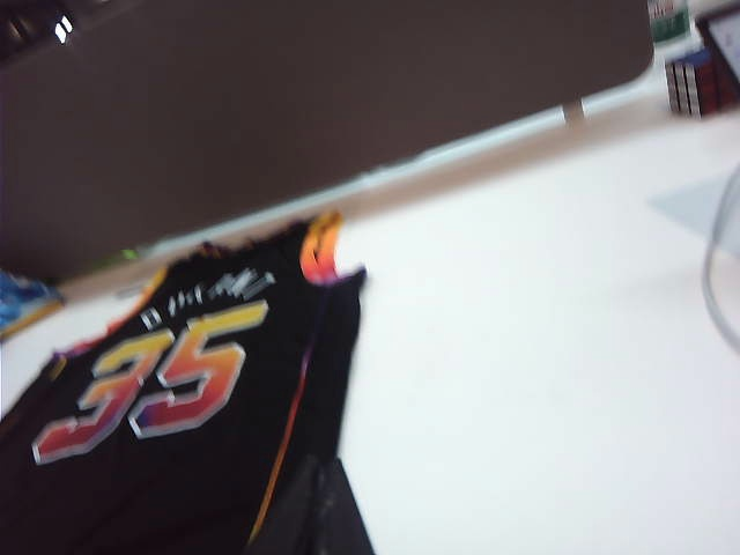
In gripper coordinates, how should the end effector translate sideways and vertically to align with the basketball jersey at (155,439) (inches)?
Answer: left by 7.0 inches, then down by 10.3 inches
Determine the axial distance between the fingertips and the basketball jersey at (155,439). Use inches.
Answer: 9.3 inches
